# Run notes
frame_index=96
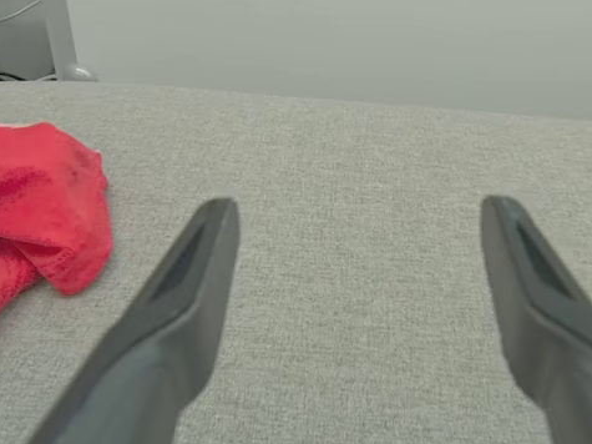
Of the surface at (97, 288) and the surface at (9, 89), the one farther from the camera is the surface at (9, 89).
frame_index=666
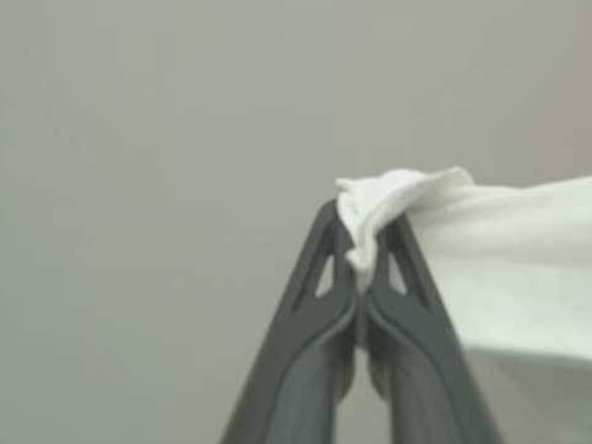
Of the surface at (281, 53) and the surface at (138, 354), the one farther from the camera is the surface at (138, 354).
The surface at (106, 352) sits 41.4 cm from the camera.
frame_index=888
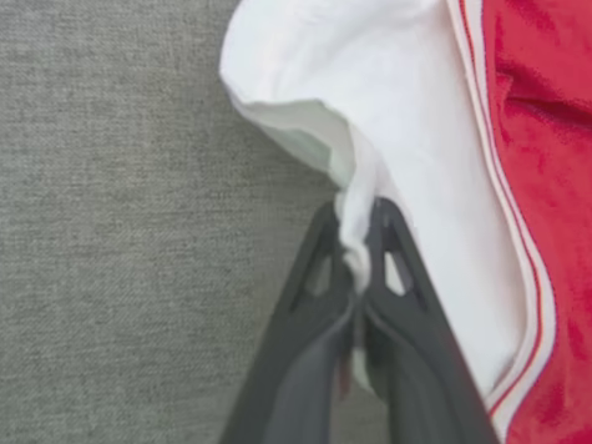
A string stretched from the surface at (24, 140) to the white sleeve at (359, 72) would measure 8.8 cm.
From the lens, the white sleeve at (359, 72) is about 16.1 cm away.
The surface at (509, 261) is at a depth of 16.9 cm.
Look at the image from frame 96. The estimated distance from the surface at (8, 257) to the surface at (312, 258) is 13.6 cm.
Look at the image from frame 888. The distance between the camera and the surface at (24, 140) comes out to 15.5 cm.
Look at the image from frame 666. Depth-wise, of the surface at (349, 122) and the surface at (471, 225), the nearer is the surface at (471, 225).
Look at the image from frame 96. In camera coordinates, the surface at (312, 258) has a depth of 29.9 cm.
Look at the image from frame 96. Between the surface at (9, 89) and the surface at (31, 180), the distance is 23.1 cm.
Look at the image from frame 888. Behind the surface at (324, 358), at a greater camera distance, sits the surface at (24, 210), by 7.9 cm.
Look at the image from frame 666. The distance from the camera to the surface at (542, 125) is 34.8 cm.
